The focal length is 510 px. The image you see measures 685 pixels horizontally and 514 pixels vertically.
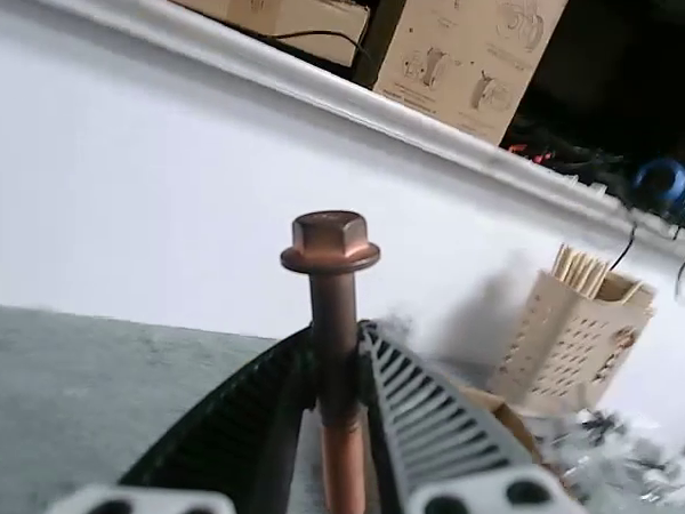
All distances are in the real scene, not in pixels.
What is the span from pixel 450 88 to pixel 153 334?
422mm

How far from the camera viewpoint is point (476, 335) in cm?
71.0

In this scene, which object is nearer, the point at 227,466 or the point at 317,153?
the point at 227,466

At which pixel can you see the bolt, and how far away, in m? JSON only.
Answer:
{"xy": [332, 354], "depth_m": 0.116}

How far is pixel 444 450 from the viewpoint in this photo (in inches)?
3.20

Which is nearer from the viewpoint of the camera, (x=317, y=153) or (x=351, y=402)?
(x=351, y=402)

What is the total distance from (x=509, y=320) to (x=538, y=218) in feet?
0.49

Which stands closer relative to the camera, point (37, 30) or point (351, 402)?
point (351, 402)

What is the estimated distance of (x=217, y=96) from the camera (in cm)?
44.1

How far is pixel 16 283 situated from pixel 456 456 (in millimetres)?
436

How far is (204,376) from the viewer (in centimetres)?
42.3

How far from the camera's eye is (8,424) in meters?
0.30

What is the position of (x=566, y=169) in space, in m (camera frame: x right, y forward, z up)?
(0.354, 0.811, 0.138)

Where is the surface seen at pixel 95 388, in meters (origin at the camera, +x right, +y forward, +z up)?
(-0.171, 0.359, -0.091)

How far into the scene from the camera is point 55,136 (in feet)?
1.29

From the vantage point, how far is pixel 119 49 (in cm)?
39.6

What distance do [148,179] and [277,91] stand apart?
0.14m

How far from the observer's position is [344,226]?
11.0 centimetres
